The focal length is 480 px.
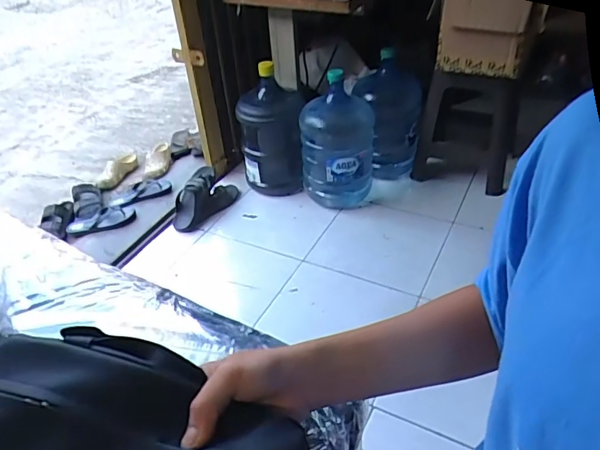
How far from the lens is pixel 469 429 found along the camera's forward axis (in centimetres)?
113.6

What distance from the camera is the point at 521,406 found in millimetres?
244

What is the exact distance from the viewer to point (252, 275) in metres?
1.594

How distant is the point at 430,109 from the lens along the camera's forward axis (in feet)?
5.733

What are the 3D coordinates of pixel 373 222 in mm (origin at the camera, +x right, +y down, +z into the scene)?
(271, -9, 1791)

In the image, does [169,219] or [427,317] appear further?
[169,219]

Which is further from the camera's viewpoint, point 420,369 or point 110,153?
point 110,153

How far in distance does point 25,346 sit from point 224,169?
1.896 m

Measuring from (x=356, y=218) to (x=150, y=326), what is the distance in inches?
48.99

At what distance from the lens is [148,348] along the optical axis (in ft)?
1.250

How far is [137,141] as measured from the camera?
2635 millimetres

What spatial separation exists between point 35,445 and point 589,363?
13.26 inches

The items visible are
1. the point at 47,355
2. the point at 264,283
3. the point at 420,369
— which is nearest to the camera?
the point at 47,355

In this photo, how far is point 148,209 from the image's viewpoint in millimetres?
1977

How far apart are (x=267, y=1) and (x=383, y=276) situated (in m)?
0.964

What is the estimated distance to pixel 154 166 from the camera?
2.197 m

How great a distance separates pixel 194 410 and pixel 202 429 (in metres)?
0.015

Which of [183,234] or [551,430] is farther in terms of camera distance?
[183,234]

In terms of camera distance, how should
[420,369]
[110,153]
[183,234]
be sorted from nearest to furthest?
[420,369]
[183,234]
[110,153]

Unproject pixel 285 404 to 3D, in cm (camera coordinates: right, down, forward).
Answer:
(-1.1, 13.9, 37.5)

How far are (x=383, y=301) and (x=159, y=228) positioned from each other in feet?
3.083

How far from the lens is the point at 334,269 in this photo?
157.9 cm

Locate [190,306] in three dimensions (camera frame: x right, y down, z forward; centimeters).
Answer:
(-15.8, 11.7, 69.4)
